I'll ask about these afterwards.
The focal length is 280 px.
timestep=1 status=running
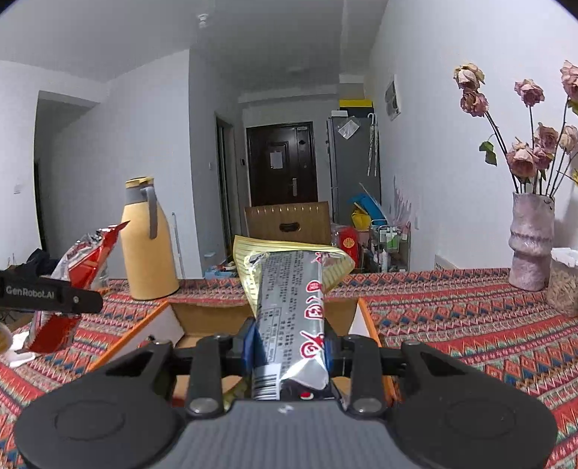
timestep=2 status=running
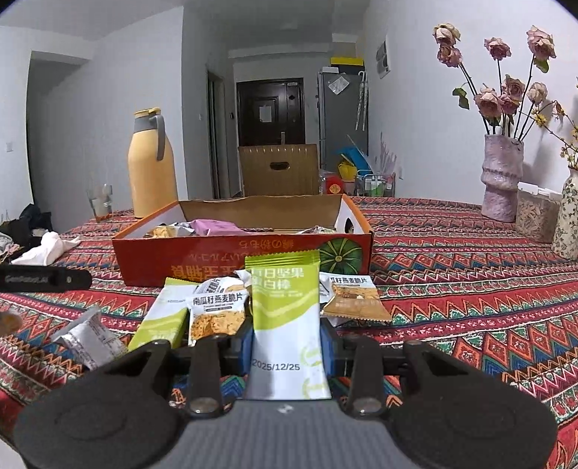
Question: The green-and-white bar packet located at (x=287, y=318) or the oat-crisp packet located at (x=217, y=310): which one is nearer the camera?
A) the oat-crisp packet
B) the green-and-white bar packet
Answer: B) the green-and-white bar packet

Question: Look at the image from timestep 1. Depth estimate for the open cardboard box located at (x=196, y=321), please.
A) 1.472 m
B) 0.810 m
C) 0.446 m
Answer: C) 0.446 m

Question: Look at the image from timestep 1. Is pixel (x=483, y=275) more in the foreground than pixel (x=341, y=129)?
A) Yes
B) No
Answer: A) Yes

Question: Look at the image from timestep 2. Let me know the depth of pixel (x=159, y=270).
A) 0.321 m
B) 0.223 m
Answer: A) 0.321 m

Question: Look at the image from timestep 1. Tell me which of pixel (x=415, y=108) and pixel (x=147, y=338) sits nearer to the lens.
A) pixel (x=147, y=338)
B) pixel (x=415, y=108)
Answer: A) pixel (x=147, y=338)

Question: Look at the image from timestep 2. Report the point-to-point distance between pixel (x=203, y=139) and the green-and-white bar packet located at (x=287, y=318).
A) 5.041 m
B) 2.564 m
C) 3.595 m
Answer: C) 3.595 m

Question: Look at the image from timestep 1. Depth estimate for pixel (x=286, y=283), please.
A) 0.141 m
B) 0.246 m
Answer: A) 0.141 m

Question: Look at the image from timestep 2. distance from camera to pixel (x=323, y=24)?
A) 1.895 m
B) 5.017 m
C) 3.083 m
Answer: C) 3.083 m

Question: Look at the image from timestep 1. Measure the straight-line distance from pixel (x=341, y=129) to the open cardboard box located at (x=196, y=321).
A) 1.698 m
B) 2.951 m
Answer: B) 2.951 m

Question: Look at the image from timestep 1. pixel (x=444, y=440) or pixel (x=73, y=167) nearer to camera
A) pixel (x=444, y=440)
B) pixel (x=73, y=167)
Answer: A) pixel (x=444, y=440)

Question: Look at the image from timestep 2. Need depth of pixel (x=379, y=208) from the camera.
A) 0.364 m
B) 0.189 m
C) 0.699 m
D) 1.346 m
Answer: C) 0.699 m

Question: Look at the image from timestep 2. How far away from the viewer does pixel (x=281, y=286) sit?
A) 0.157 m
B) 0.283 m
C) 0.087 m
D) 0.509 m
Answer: A) 0.157 m

